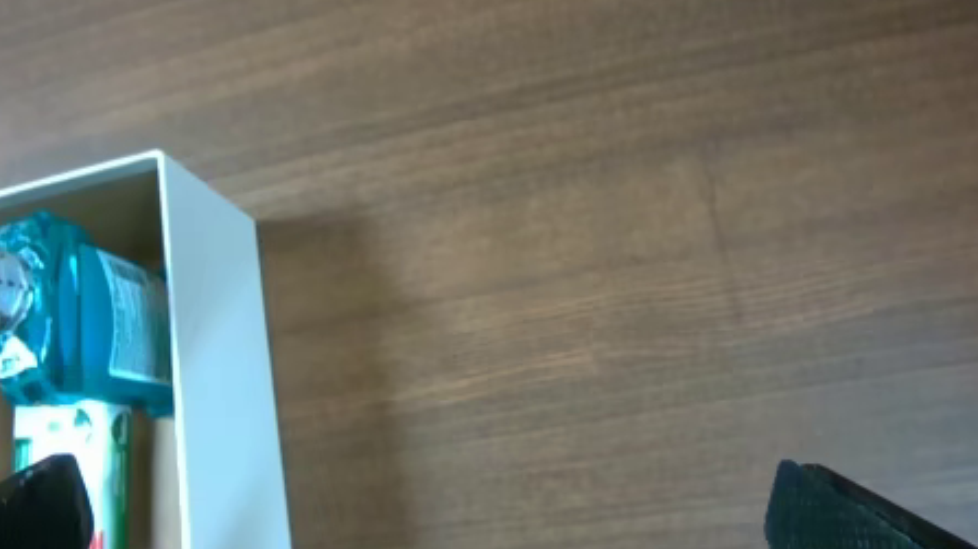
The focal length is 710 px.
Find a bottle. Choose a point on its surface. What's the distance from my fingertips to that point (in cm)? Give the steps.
Where the fingertips would meet: pixel (444, 492), depth ≈ 9.5 cm
Bottle: pixel (62, 307), depth ≈ 26.6 cm
Ahead = object depth - fingertip depth = 26.6 - 9.5 = 17.1 cm
Right of the fingertips ≈ -14.4 cm
Down from the fingertips ≈ -0.6 cm
Total distance = sqrt(ahead^2 + right^2 + down^2) = sqrt(17.1^2 + (-14.4)^2 + (-0.6)^2) = 22.4 cm
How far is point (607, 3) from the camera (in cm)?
41.4
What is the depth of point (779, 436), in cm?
33.1
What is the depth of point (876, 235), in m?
0.351
